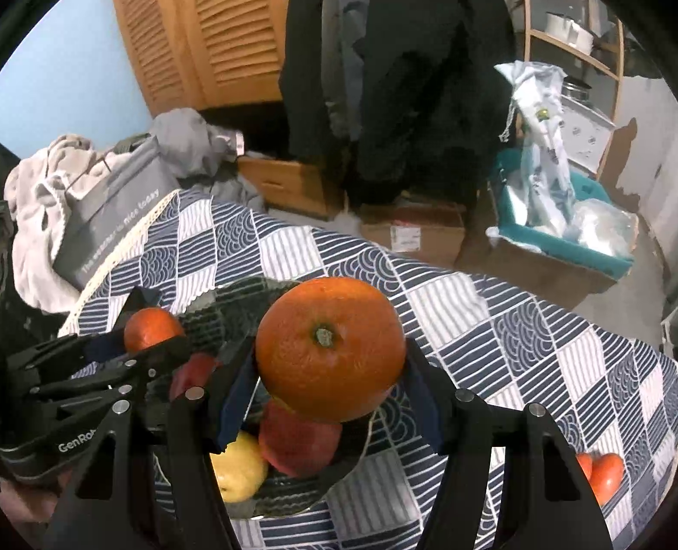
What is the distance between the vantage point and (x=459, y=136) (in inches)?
17.78

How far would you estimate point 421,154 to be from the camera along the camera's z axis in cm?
52.6

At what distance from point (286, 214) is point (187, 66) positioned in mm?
642

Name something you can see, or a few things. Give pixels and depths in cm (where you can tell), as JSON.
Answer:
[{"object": "plate", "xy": [237, 298], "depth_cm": 31.1}, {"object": "red apple", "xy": [299, 442], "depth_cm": 16.4}, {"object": "yellow pear", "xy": [238, 470], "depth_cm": 15.1}, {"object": "teal bin", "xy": [564, 242]}]

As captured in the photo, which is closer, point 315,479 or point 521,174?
point 315,479

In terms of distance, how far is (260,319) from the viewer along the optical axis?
303mm

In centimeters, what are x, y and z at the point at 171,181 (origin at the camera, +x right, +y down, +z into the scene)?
(-35.6, -20.2, 46.4)

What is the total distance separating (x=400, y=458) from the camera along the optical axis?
18.5cm

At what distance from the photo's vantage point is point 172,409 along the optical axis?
0.061m

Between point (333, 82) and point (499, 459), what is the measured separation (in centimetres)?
61.8

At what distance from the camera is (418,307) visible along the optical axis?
0.271 meters

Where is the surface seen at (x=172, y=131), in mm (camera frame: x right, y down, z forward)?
(-456, -400, 554)

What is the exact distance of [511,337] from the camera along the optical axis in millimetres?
239

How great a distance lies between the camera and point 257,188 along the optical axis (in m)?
0.874

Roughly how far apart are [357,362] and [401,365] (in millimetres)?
23

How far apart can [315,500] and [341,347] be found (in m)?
0.203

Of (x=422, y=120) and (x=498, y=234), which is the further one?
(x=422, y=120)
